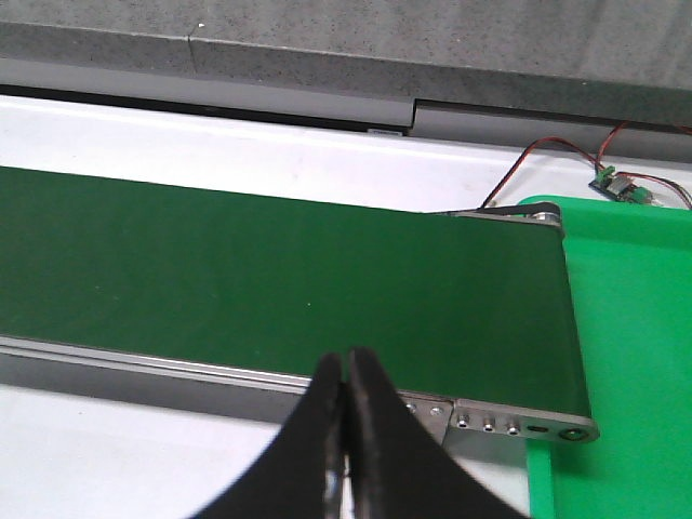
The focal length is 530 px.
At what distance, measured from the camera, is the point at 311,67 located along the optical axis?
0.519 meters

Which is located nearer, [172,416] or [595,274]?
[172,416]

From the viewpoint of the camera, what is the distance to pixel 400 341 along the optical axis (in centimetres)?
32.8

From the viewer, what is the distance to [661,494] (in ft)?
1.090

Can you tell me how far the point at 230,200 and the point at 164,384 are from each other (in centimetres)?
14.3

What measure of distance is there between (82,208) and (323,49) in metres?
0.264

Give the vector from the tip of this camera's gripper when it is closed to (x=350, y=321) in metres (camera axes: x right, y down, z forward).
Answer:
(0.002, 0.015, 0.220)

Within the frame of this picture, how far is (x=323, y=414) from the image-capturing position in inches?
3.34

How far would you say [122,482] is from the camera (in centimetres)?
33.5

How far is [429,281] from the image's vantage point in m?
0.359

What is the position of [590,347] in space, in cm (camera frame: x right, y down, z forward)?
(18.7, 7.6, 40.3)

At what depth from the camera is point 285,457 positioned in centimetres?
7.4

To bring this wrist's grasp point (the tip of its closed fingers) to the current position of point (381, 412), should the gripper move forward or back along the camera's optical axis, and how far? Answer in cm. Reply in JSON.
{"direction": "back", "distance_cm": 3.1}

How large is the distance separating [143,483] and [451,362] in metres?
0.205

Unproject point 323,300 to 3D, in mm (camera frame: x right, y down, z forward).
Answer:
(-12, 35, 347)

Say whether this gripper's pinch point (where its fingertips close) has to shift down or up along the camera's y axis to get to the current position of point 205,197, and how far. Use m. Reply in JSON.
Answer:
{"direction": "up", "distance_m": 0.070}

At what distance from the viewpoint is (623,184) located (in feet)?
1.688

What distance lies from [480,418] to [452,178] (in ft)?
0.931

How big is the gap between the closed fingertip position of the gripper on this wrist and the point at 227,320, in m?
0.232

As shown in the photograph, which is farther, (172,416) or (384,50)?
(384,50)

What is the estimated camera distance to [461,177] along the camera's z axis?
0.531m

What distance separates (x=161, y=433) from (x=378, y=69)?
0.365 m

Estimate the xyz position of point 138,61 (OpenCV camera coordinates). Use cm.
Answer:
(-20.4, -18.6, 53.8)

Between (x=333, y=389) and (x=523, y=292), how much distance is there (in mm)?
288

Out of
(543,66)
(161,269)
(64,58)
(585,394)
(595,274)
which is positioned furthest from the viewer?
(64,58)

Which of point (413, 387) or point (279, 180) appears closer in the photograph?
point (413, 387)

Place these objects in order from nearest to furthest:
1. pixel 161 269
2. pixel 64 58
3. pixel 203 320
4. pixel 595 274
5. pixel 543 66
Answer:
pixel 203 320 → pixel 161 269 → pixel 595 274 → pixel 543 66 → pixel 64 58
